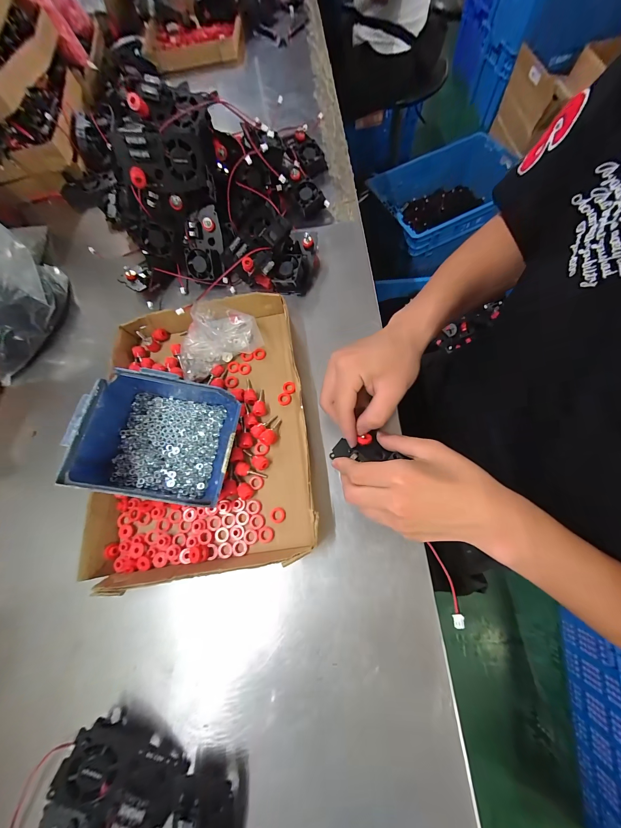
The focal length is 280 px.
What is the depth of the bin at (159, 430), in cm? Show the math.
Endpoints: (72, 422), (228, 460)
Real size ≈ 17.0 cm
Apparent size = sqrt((228 - 72)^2 + (460 - 422)^2) = 161 px
Depth = focal length * real size / apparent size = 280 * 17.0 / 161 = 29.6 cm
